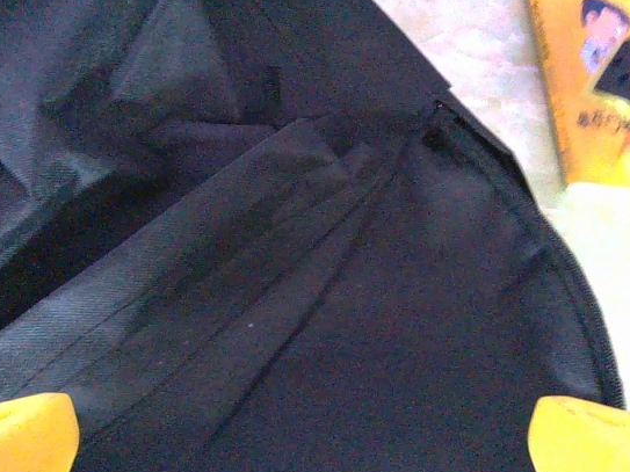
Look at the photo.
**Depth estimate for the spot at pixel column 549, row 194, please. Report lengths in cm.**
34.7 centimeters

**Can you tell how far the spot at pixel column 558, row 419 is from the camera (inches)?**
3.4 inches

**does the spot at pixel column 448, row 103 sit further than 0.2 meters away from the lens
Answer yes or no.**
yes

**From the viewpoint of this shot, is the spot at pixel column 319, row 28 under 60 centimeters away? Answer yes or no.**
yes

